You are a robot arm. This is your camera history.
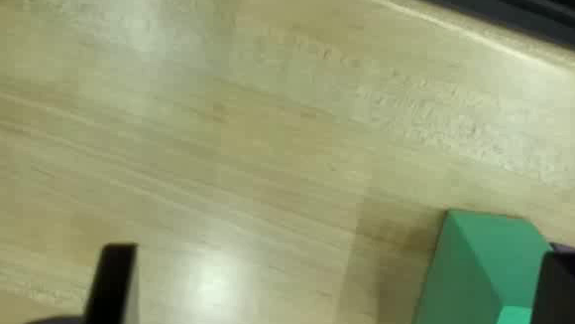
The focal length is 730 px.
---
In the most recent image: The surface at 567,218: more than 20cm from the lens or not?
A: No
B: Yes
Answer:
B
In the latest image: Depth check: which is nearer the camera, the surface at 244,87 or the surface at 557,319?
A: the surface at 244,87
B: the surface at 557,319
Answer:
B
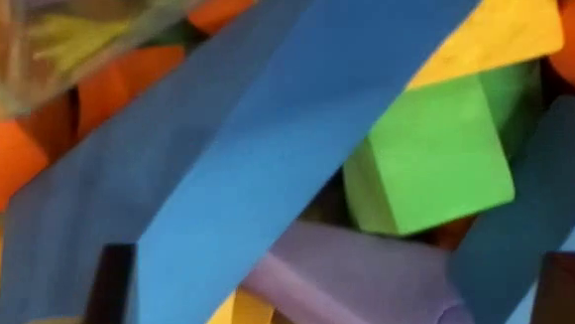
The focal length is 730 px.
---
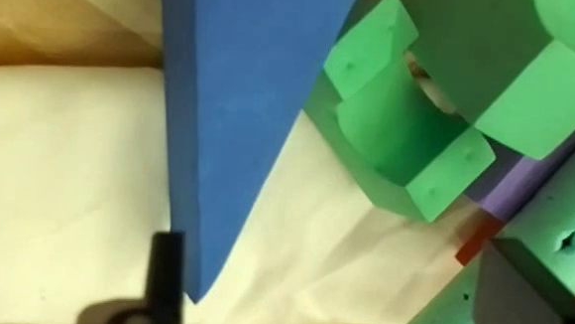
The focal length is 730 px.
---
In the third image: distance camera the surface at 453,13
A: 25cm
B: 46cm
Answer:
A
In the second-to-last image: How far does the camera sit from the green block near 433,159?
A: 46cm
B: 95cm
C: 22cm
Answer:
C
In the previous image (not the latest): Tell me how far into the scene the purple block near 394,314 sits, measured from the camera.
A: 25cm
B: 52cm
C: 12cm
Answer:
A
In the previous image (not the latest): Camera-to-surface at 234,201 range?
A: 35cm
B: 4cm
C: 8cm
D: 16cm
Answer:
D
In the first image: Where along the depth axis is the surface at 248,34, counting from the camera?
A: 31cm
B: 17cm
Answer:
A
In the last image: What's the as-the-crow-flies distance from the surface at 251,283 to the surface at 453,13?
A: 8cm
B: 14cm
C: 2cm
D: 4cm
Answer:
B
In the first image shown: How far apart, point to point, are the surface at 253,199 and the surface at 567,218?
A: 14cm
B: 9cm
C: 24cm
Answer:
A
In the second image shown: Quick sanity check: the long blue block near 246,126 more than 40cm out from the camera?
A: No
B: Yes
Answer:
A
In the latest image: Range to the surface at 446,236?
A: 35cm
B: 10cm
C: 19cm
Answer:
A
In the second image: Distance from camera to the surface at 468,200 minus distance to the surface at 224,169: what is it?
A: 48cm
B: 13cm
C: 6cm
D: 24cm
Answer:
C
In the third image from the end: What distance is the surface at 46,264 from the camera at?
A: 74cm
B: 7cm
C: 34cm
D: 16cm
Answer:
C
